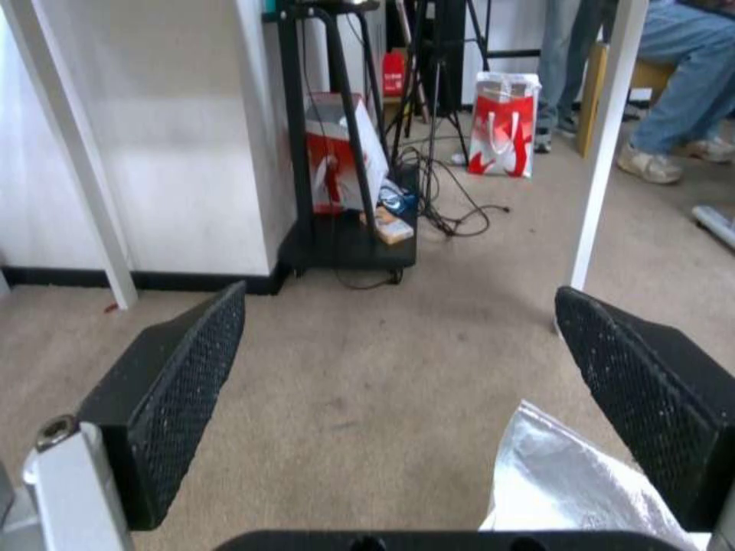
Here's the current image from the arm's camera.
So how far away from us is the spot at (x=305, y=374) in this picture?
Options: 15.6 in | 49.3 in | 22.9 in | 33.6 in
33.6 in
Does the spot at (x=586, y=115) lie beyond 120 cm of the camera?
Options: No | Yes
Yes
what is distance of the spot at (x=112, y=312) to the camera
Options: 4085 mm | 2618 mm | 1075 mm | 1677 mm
1075 mm
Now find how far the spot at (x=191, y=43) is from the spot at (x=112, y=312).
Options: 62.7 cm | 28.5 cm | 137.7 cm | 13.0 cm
62.7 cm
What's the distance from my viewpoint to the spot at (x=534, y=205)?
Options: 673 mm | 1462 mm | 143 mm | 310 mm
1462 mm
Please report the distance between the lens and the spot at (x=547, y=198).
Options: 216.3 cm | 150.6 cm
150.6 cm
